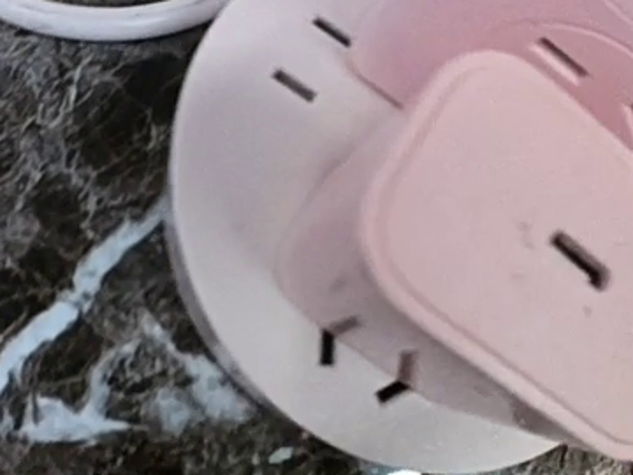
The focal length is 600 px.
Can you see whether pixel column 29, row 252 or pixel column 628, row 308 is farther from the camera?
=> pixel column 29, row 252
is pixel column 14, row 352 nearer to camera compared to pixel column 521, row 83
Reply YES or NO.
=> NO.
Could you estimate how far pixel column 164, row 437 is from the camera? (Unit: cm) Leave out the unit.
=> 10.8
For this image, is pixel column 174, row 280 less than 20 centimetres away from the camera? Reply YES or NO.
=> YES.
Tell me how far into the scene pixel column 23, row 474 sits, measured from the camera. (Unit: cm) Leave out the unit.
=> 10.0
distance from pixel column 14, row 352 to pixel column 29, row 252? (Unit: cm) Leave out the unit.
=> 2.0
Give the 3D distance separating pixel column 628, row 308 and pixel column 521, row 83. (Unit: cm) Leave out the unit.
=> 2.4
